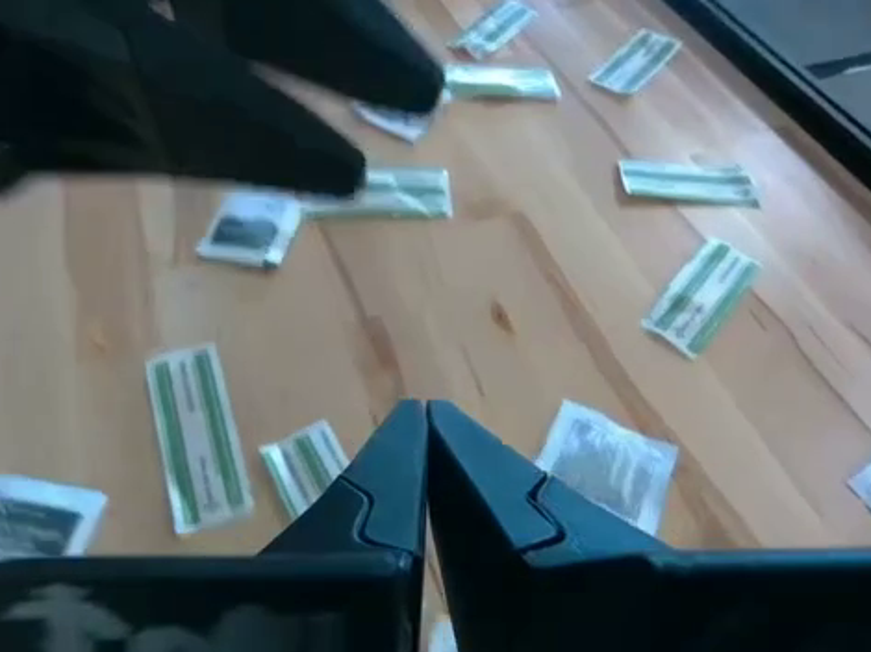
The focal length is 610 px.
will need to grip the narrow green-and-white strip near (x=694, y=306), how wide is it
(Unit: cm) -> Best guess: 3.4 centimetres.
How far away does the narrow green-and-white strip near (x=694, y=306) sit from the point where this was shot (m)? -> 0.330 metres.
